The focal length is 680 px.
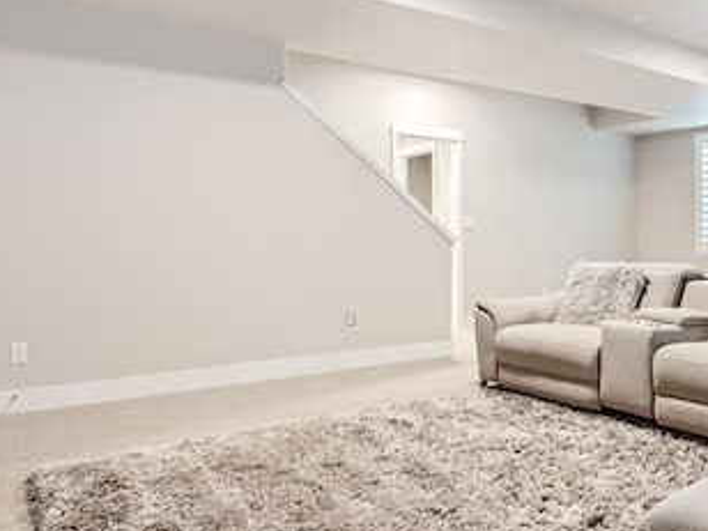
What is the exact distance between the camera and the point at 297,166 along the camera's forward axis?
489 centimetres

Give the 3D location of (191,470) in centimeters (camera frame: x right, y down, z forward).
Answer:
(-60, 78, 280)

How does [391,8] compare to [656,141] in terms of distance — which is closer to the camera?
[391,8]

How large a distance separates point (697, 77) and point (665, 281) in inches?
98.1

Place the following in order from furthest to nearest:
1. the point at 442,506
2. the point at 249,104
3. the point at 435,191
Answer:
the point at 435,191 → the point at 249,104 → the point at 442,506

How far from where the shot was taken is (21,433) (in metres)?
3.65

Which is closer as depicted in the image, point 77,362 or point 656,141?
point 77,362

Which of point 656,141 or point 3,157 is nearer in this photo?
point 3,157

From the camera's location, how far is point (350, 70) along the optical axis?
20.6 ft

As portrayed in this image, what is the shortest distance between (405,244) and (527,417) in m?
2.21

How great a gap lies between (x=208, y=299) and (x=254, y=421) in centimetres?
124

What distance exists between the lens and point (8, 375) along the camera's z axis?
412cm

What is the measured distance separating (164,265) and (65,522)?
229 centimetres

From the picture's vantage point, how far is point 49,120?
13.7 ft

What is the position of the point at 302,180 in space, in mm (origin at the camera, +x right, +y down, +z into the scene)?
(-330, -606, 4907)

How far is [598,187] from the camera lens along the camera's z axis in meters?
7.88

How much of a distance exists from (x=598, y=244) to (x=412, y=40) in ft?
14.7

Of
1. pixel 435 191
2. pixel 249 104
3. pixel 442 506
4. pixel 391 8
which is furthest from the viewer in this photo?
pixel 435 191

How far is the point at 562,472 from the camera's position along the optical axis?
2536mm

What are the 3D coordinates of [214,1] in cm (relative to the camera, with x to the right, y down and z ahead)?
(-75, -150, 398)

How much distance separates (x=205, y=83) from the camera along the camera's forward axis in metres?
4.59

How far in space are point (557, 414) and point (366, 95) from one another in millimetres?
3878

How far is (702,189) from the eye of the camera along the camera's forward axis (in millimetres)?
7409
